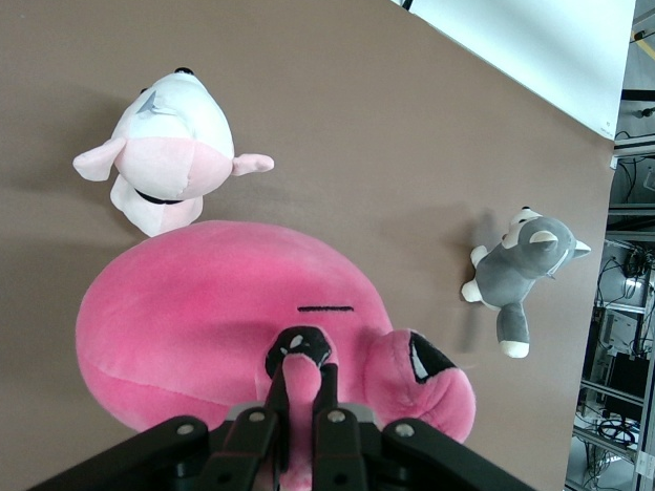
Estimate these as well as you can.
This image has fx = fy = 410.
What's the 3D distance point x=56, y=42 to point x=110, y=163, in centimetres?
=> 19.1
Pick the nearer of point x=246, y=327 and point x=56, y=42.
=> point x=246, y=327
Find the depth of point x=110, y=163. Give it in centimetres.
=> 33.0
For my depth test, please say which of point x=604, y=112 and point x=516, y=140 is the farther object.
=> point x=604, y=112
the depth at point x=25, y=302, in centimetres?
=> 41.1
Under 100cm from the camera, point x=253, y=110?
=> yep
